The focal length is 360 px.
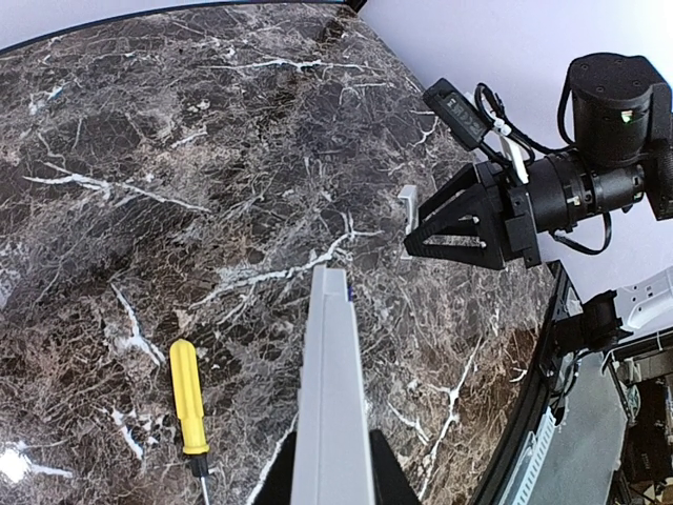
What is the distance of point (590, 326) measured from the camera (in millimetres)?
465

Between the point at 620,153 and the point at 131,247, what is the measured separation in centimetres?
36.1

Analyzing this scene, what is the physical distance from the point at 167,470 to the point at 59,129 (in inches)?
11.66

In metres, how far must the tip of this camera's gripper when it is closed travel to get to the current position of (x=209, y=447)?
0.188

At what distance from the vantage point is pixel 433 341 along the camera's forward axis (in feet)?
1.278

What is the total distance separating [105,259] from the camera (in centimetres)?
24.1

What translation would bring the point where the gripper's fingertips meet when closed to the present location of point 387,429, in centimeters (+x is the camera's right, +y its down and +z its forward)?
(5.5, 11.4, 22.3)

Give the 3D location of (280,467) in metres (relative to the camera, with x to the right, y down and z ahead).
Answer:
(-0.011, 0.048, 0.071)

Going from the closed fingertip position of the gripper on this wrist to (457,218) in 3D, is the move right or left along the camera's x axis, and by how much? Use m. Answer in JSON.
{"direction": "right", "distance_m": 0.092}

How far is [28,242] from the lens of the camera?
0.685ft

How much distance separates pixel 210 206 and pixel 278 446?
21.1 centimetres

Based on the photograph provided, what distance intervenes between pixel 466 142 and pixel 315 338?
0.657 ft

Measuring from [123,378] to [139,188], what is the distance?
0.508 ft

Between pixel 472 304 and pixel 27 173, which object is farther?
pixel 472 304

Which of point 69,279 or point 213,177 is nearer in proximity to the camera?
point 69,279

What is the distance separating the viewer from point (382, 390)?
1.080 ft

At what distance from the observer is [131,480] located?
0.192 metres

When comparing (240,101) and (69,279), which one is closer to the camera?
(69,279)

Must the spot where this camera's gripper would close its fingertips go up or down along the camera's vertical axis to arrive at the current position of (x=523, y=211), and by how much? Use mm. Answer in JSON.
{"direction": "up", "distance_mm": 82}

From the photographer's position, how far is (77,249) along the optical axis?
230 mm

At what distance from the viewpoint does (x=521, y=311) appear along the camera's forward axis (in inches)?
20.34

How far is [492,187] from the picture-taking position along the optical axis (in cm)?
23.3

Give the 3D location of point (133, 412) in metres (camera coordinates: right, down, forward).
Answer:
(-0.138, 0.112, 0.213)

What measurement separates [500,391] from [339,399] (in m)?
0.440

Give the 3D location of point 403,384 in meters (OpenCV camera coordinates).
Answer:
(0.076, 0.132, 0.345)

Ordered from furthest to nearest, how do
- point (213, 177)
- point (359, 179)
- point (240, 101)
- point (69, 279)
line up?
1. point (359, 179)
2. point (240, 101)
3. point (213, 177)
4. point (69, 279)

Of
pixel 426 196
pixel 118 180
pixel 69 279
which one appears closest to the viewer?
pixel 69 279
